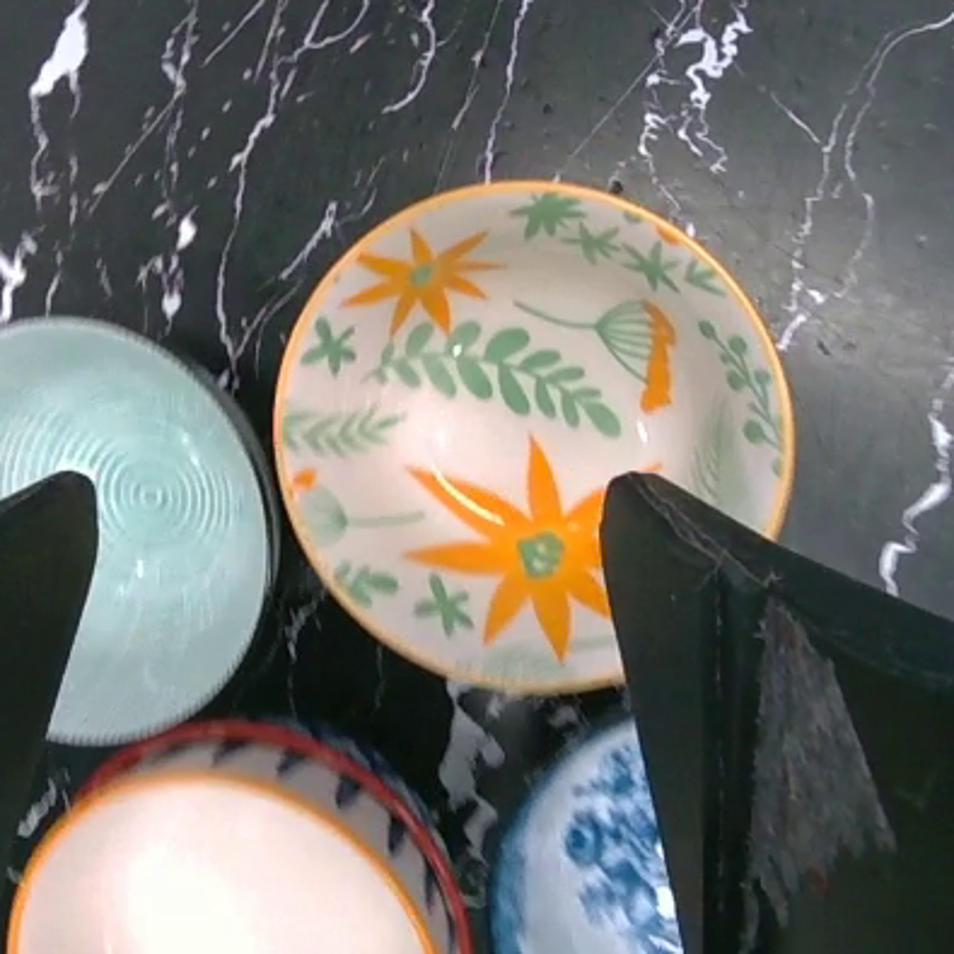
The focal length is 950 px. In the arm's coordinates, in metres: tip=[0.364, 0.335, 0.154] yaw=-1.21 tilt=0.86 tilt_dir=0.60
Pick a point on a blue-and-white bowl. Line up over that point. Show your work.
Blue-and-white bowl: at (592, 858)
Going straight down, the gripper lands at: (472, 421)
Error right in the image ≈ 0.037 m
Error up in the image ≈ -0.103 m
Image right, in the arm's axes = (cos(yaw), sin(yaw)) = (cos(-1.21), sin(-1.21)) = (0.353, -0.936)
Image up, in the arm's axes = (-sin(yaw), cos(yaw)) = (0.936, 0.353)
Move = error right × image right + error up × image up = 0.037 × (0.353, -0.936) + (-0.103) × (0.936, 0.353) = (-0.083, -0.071) m
Goal = tip + move = (0.364, 0.335) + (-0.083, -0.071) = (0.281, 0.264) m
Distance to move = √((-0.083)² + (-0.071)²) = 0.109 m
Lined up before the move (within 0.02 m)? 0.109 ≥ 0.02, so no
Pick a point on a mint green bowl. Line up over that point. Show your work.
Mint green bowl: at (146, 568)
Going straight down, the gripper lands at: (472, 421)
Error right in the image ≈ -0.092 m
Error up in the image ≈ -0.045 m
Image right, in the arm's axes = (cos(yaw), sin(yaw)) = (cos(-1.21), sin(-1.21)) = (0.353, -0.936)
Image up, in the arm's axes = (-sin(yaw), cos(yaw)) = (0.936, 0.353)
Move = error right × image right + error up × image up = -0.092 × (0.353, -0.936) + (-0.045) × (0.936, 0.353) = (-0.075, 0.070) m
Goal = tip + move = (0.364, 0.335) + (-0.075, 0.070) = (0.289, 0.405) m
Distance to move = √((-0.075)² + 0.070²) = 0.103 m
Lined up before the move (within 0.02 m)? 0.103 ≥ 0.02, so no
